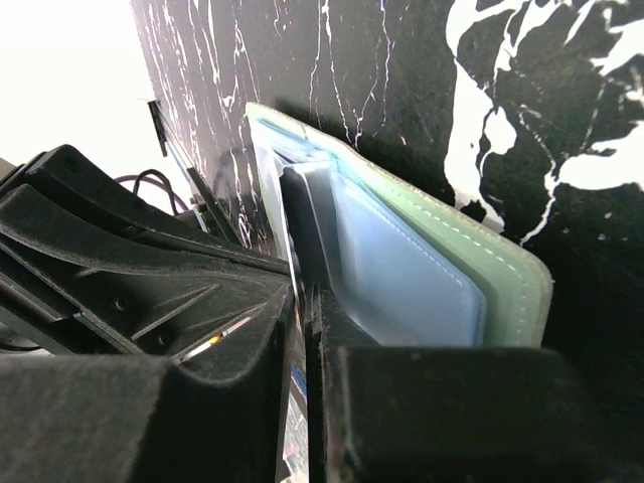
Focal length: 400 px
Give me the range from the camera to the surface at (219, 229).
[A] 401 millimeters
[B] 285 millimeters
A
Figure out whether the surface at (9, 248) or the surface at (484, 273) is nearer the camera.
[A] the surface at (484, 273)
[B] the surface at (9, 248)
A
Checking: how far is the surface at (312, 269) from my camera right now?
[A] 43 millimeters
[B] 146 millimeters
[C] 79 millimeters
B
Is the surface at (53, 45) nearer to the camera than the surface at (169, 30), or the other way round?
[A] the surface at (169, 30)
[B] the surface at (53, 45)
A
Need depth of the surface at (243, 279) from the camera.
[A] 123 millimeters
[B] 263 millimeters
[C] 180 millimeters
C
